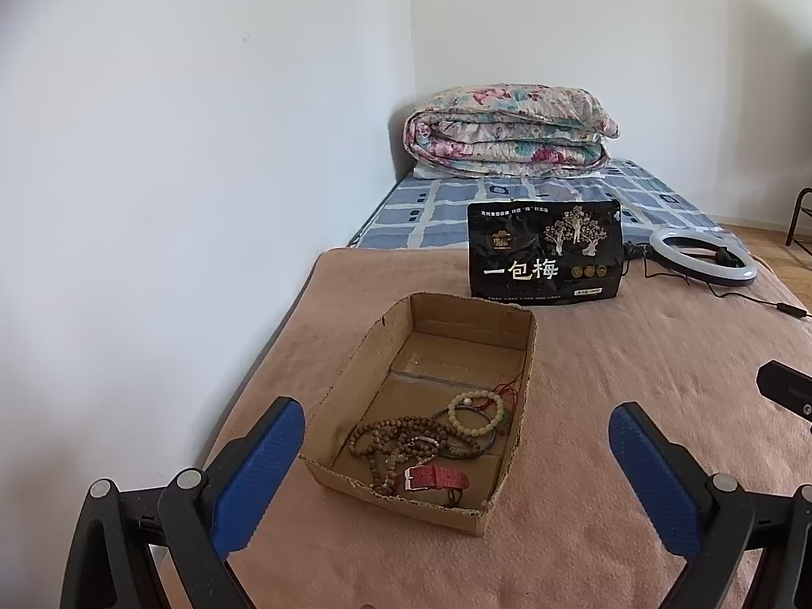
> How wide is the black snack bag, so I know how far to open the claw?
About 0.151 m
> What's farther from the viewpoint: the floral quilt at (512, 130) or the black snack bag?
The floral quilt
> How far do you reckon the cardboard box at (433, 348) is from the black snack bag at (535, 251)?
About 0.205 m
